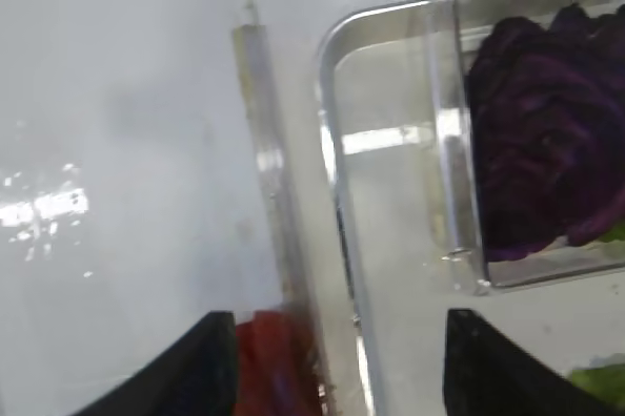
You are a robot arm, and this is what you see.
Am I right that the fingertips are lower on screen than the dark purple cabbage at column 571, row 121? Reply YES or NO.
YES
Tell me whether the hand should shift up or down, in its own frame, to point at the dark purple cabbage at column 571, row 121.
up
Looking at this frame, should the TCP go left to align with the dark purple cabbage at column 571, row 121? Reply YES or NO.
NO
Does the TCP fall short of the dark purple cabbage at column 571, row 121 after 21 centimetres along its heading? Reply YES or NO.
NO
